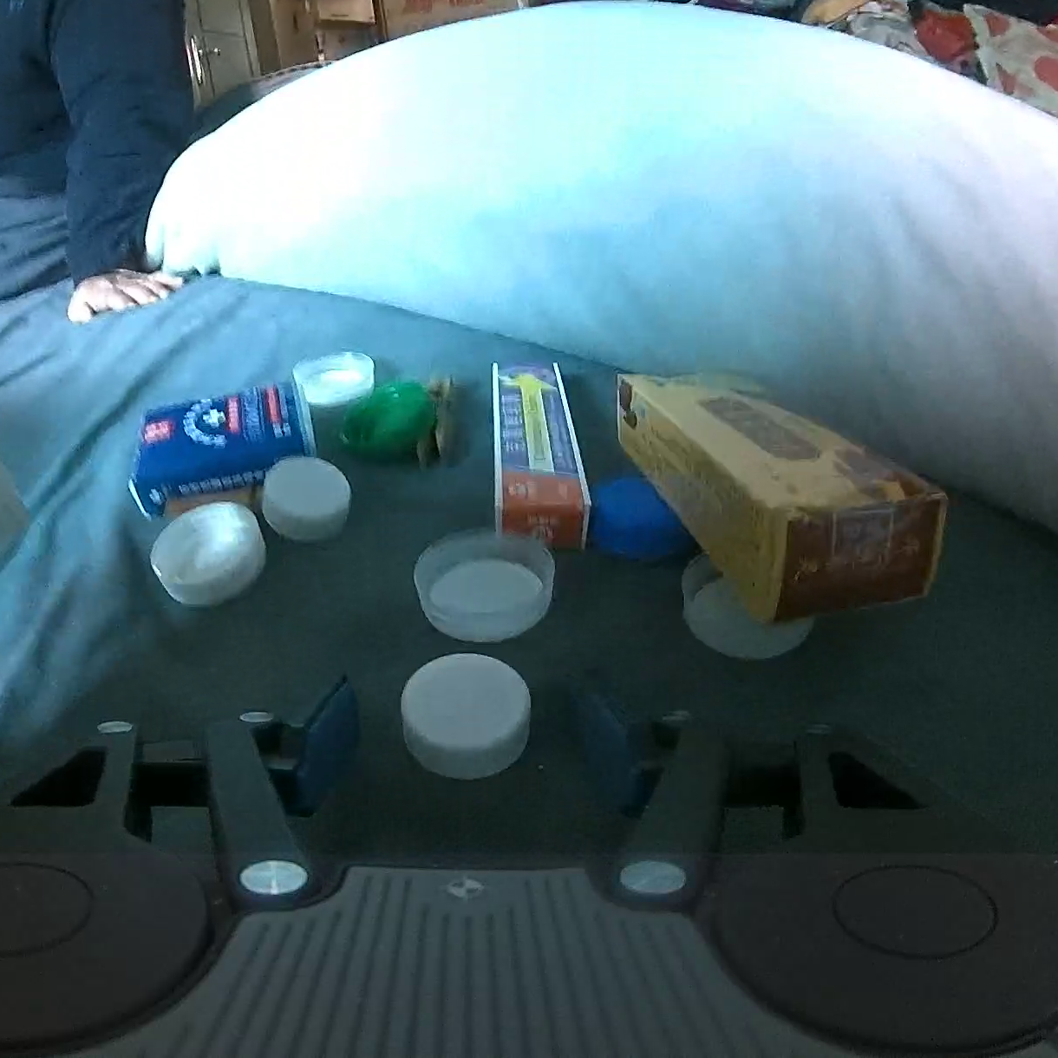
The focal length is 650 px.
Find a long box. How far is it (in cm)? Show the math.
Location: (538, 473)
Opposite edges: (494, 457), (580, 455)
Apparent size = √((580 − 494)² + (457 − 455)²) = 86 px
Real size ≈ 3.0 cm
Depth = focal length × real size ÷ apparent size = 650 × 3.0 ÷ 86 = 22.7 cm
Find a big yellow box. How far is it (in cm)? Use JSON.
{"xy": [808, 523], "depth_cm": 12.8}
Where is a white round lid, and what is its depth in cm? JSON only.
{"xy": [211, 551], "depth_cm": 20.5}
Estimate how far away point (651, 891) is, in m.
0.054
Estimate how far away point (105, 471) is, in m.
0.268
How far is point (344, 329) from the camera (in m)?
0.366
